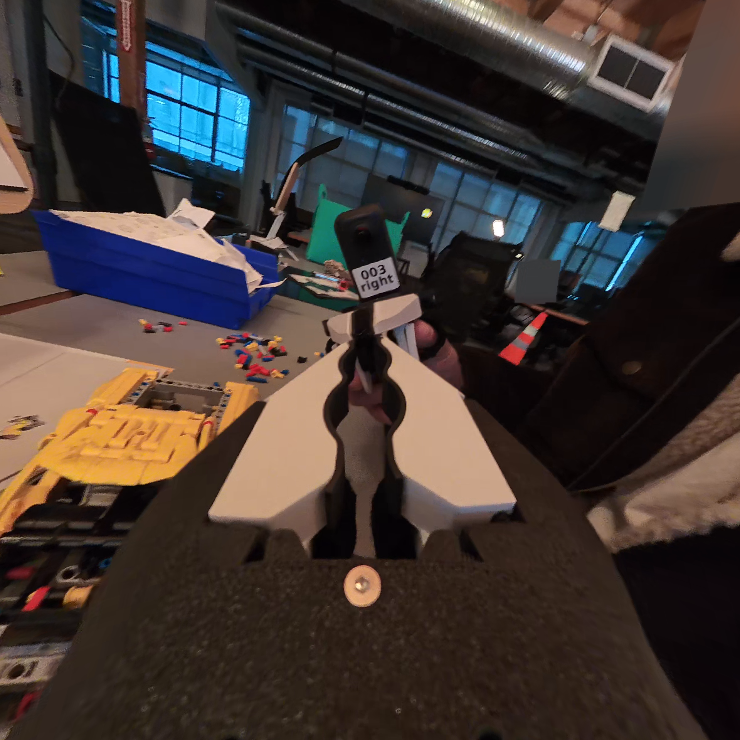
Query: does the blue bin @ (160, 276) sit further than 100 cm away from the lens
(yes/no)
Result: no
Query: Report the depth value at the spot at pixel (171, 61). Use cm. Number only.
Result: 468.3
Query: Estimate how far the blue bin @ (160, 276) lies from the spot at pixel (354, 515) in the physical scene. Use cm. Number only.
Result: 44.2
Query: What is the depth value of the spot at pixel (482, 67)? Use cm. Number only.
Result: 394.5
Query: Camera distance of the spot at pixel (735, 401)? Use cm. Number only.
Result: 20.6
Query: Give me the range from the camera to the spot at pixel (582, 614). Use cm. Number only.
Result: 5.0
